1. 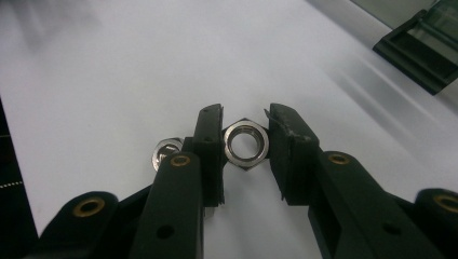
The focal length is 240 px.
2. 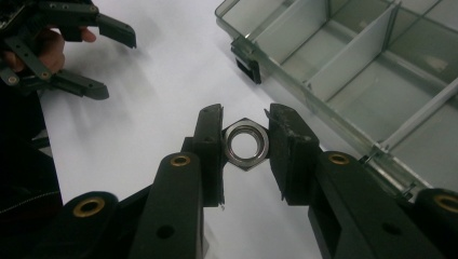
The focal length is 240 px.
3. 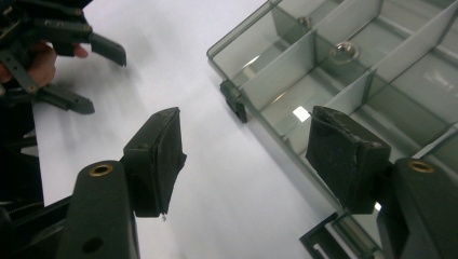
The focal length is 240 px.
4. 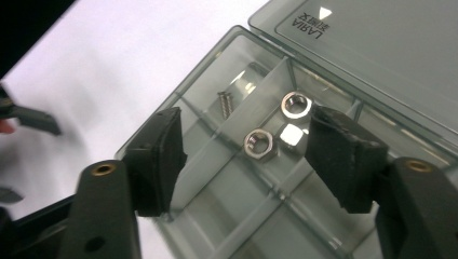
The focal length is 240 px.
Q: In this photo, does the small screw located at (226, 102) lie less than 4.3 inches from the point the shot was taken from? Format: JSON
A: {"result": false}
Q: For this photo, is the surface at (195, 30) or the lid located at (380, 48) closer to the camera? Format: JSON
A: {"result": "lid located at (380, 48)"}
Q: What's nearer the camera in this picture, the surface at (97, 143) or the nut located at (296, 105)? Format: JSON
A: {"result": "nut located at (296, 105)"}
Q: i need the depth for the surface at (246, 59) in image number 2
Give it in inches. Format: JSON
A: {"result_in": 6.6}
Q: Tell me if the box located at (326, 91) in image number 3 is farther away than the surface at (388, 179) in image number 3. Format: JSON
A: {"result": true}
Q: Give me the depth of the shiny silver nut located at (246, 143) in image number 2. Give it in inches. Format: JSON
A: {"result_in": 6.9}
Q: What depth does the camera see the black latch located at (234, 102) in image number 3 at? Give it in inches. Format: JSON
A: {"result_in": 6.8}
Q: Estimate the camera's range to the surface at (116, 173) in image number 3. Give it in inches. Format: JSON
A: {"result_in": 2.7}
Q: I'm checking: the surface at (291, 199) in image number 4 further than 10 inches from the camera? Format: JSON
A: {"result": false}
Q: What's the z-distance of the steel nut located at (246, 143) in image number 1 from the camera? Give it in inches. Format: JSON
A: {"result_in": 4.4}
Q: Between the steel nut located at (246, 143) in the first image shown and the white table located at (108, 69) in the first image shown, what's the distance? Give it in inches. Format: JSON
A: {"result_in": 4.8}
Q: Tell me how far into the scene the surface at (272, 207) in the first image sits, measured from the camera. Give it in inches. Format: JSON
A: {"result_in": 4.3}
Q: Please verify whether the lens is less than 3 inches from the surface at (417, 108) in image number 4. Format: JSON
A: {"result": false}
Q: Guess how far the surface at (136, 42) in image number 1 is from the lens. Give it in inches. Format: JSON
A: {"result_in": 6.6}
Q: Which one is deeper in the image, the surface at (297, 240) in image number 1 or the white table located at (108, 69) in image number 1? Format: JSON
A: {"result": "white table located at (108, 69) in image number 1"}
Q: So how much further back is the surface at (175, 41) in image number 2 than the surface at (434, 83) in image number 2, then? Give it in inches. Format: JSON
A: {"result_in": 4.4}
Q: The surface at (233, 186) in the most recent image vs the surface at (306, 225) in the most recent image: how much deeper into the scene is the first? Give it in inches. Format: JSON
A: {"result_in": 1.0}
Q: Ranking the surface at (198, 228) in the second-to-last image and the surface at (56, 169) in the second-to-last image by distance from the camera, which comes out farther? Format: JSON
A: {"result": "surface at (56, 169) in the second-to-last image"}
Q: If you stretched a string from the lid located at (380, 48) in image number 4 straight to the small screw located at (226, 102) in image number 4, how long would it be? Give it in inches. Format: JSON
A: {"result_in": 4.5}
